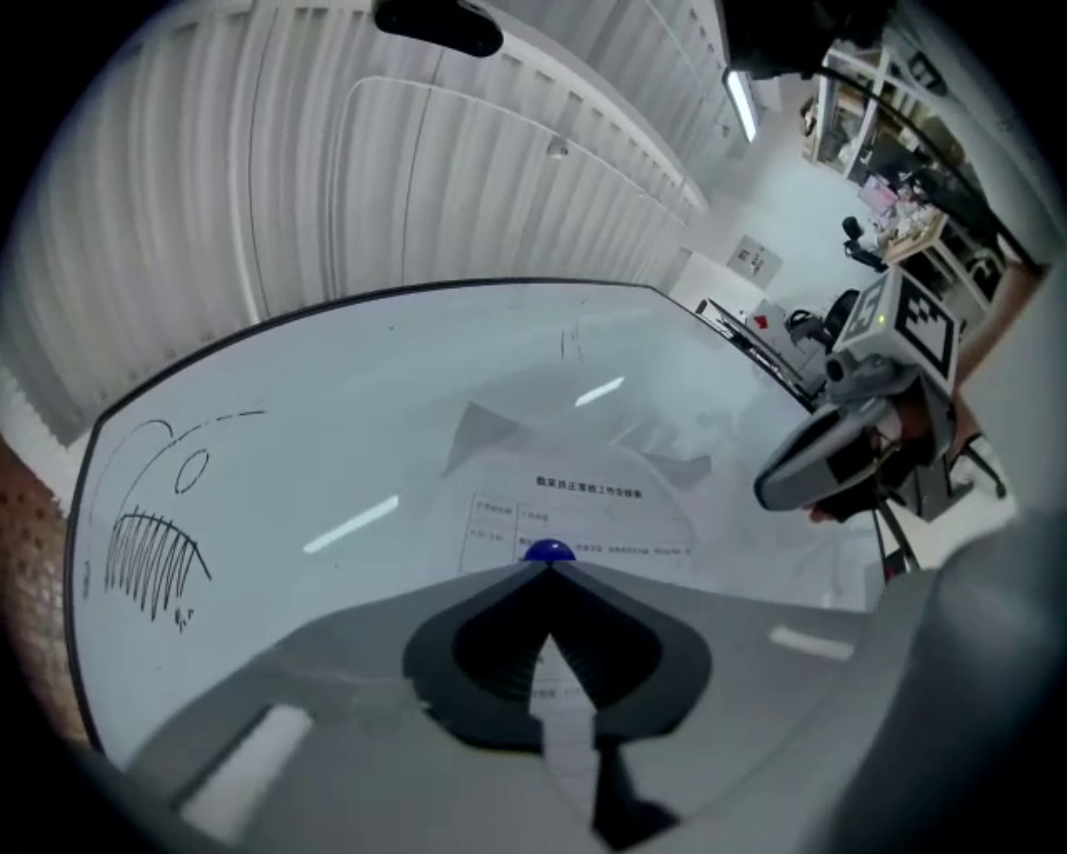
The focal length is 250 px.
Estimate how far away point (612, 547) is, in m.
0.140
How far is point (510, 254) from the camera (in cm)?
156.3
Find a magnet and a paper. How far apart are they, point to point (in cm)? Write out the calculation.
Magnet: at (546, 552), depth ≈ 12.4 cm
Paper: at (584, 502), depth ≈ 15.5 cm
Offset across the image ≈ 3.1 cm
Depth offset = 15.5 − 12.4 = 3.1 cm
Distance = √(offset across the image² + depth offset²) = √(3.1² + 3.1²) = 4.4 cm
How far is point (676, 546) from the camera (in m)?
0.149
